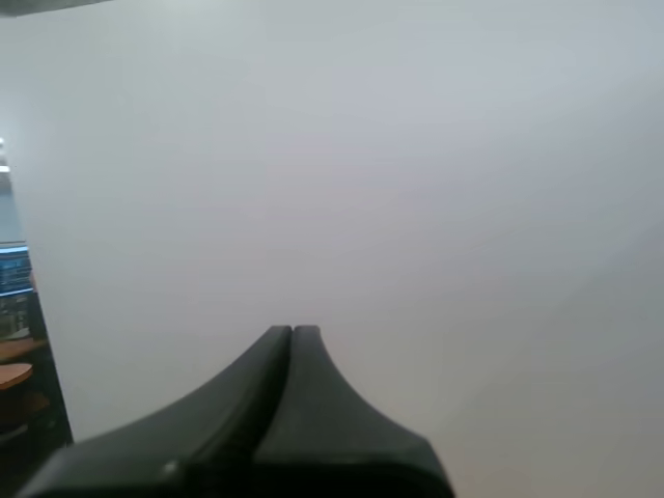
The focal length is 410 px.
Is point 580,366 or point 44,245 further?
point 44,245

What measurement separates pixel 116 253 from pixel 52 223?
108mm

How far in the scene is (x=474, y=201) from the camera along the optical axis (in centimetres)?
53.9

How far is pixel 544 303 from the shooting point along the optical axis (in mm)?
543

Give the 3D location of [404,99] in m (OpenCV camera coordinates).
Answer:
(0.086, -0.198, 0.536)

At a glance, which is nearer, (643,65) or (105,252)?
(643,65)

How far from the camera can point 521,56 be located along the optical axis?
0.52 metres

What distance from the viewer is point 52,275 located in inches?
23.67

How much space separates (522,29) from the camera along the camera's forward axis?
0.52m

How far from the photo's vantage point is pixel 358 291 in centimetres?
56.2

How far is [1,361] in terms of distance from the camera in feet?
5.82

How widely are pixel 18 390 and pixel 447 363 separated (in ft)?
6.63

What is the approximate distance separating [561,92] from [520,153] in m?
0.09

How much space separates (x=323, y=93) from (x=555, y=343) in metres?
0.46

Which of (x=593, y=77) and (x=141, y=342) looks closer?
(x=593, y=77)

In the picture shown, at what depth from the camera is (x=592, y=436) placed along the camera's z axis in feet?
1.81

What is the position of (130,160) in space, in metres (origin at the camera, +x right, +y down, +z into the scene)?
(-0.301, -0.126, 0.578)

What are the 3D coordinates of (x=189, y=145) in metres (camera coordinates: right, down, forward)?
(-0.212, -0.144, 0.568)

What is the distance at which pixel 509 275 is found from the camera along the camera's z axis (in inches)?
21.40

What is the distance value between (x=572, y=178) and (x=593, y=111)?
9.0cm

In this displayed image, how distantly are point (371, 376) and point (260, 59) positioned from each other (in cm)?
46.6
